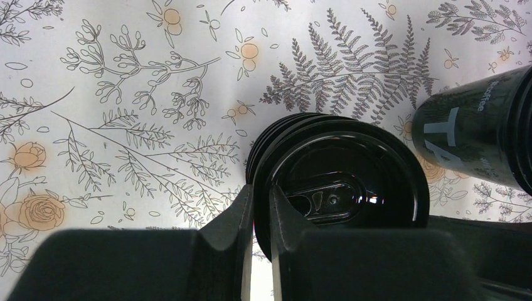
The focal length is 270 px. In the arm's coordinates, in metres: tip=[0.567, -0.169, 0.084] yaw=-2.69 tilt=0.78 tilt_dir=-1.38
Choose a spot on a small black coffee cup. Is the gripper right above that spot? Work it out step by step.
Small black coffee cup: at (472, 123)
Where the gripper would land: (243, 167)
Gap right in the picture ≈ 0.133 m
Gap up in the picture ≈ 0.036 m
Picture right, in the arm's axes = (cos(yaw), sin(yaw)) = (cos(-2.69), sin(-2.69)) = (-0.900, -0.436)
Picture up, in the arm's axes = (-sin(yaw), cos(yaw)) = (0.436, -0.900)
Move = gap right * picture right + gap up * picture up = 0.133 * (-0.900, -0.436) + 0.036 * (0.436, -0.900) = (-0.104, -0.090) m
Goal = tip + move = (0.567, -0.169) + (-0.104, -0.090) = (0.463, -0.259) m
Length of the move = sqrt((-0.104)^2 + (-0.090)^2) = 0.138 m
Lined up (within 0.02 m)? 0.138 >= 0.02, so no
